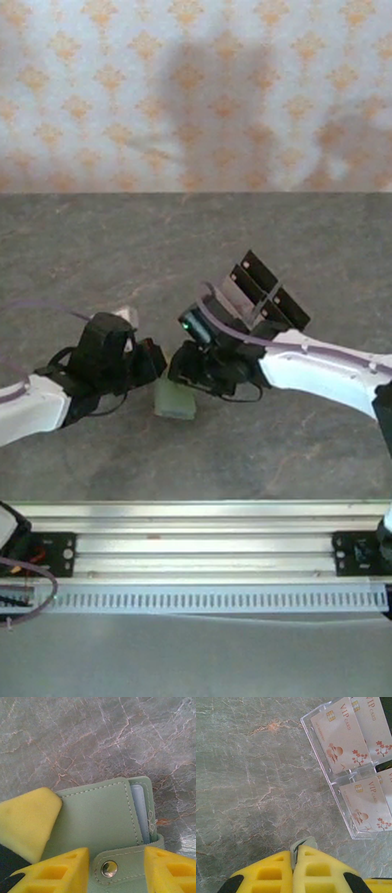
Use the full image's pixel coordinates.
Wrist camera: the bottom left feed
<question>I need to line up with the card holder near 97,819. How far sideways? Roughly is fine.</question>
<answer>left: 0.01 m</answer>
